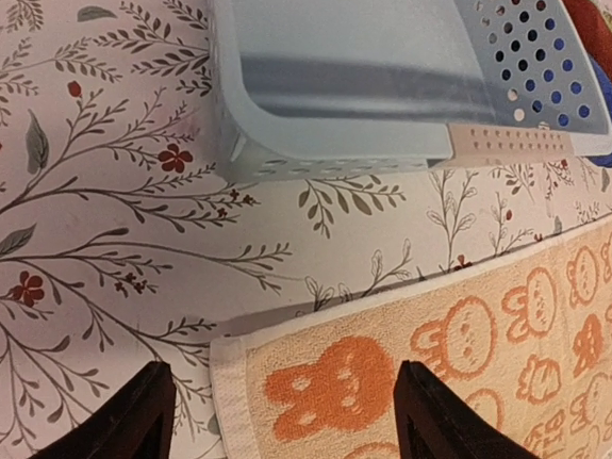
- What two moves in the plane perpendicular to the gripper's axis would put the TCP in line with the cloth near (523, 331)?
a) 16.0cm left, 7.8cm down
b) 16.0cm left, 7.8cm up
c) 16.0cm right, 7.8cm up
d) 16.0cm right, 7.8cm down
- d
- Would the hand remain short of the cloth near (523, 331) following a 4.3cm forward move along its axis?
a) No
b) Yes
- b
